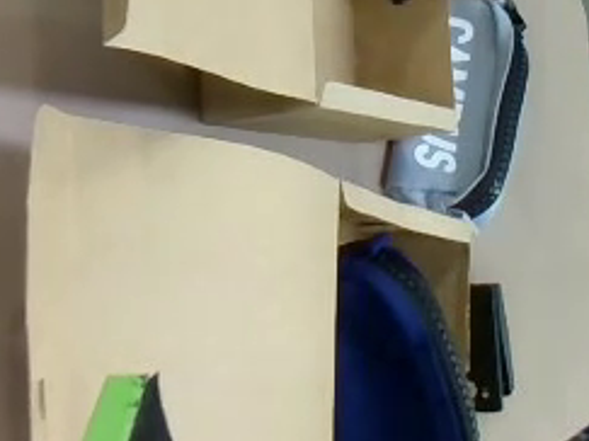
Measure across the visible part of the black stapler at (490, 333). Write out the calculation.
Actual size: about 12.0 cm
Opposite edges: (490, 284), (490, 410)
Apparent size = 410 - 284 = 126 px
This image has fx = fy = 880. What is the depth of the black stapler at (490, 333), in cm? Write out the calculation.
Distance = focal length * actual size / apparent size = 880 * 12.0 / 126 = 83.8 cm
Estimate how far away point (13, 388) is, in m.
0.384
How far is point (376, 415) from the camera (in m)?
0.561
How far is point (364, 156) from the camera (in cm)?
67.7
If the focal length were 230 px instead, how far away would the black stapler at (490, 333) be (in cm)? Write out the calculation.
Distance = focal length * actual size / apparent size = 230 * 12.0 / 126 = 21.9 cm
